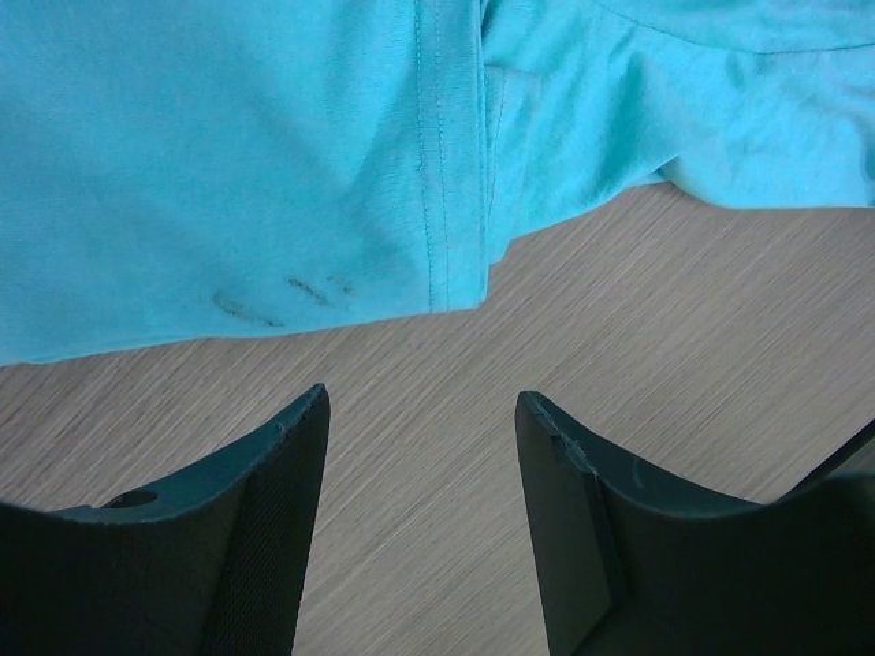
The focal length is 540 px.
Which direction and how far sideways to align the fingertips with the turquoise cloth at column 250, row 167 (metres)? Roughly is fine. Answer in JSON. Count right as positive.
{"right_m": -0.05}

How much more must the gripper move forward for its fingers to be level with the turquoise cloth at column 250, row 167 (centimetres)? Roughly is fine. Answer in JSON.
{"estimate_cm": 7}

